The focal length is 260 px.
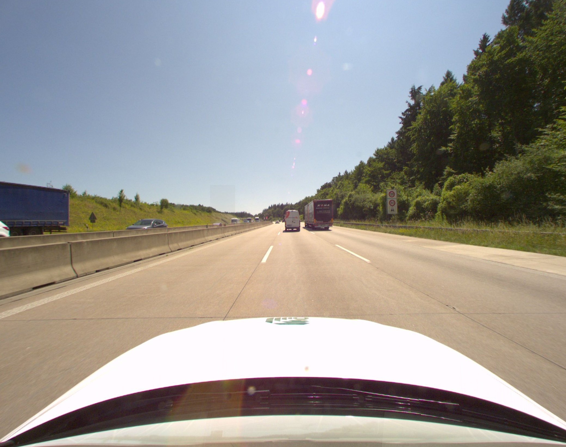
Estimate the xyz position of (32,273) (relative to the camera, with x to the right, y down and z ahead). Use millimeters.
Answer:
(-6007, 1185, 6370)

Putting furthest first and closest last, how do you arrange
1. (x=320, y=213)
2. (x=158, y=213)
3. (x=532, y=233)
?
(x=158, y=213) > (x=320, y=213) > (x=532, y=233)

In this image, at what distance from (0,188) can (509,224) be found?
99.9 ft

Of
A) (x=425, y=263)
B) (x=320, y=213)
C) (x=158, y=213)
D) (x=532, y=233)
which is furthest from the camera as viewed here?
(x=158, y=213)

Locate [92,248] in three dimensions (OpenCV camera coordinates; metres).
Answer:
(-6.03, 0.78, 8.37)

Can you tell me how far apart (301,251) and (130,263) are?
23.6ft

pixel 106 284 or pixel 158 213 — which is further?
pixel 158 213

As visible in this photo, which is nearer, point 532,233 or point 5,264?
point 5,264

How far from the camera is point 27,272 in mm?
6246

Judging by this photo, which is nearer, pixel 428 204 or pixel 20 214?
pixel 20 214

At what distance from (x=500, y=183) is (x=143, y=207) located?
6689 cm

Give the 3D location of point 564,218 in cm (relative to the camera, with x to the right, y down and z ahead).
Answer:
(1468, -28, 1369)

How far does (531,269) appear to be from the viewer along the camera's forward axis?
741 centimetres

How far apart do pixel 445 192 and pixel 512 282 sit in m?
21.7

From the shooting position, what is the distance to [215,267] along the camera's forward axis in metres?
8.72

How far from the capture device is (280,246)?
15508mm

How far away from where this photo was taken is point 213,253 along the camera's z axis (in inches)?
494

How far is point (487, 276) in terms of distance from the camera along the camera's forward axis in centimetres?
669

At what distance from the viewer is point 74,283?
703 centimetres

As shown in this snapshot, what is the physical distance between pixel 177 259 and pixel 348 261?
6.81 metres

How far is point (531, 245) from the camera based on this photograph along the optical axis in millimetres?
10961

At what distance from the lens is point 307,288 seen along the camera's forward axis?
5.86 metres

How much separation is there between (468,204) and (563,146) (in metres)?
7.82
